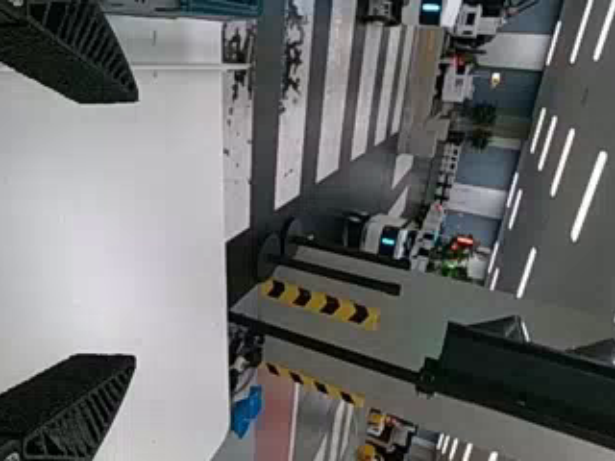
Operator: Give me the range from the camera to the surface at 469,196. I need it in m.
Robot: 14.725
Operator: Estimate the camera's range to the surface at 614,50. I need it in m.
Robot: 6.077
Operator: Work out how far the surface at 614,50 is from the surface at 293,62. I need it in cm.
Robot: 597.3
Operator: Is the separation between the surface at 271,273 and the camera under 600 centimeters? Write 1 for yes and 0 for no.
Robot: 1
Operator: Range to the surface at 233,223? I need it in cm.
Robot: 227.3
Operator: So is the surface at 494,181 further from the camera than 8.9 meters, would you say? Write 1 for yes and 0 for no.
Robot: 1
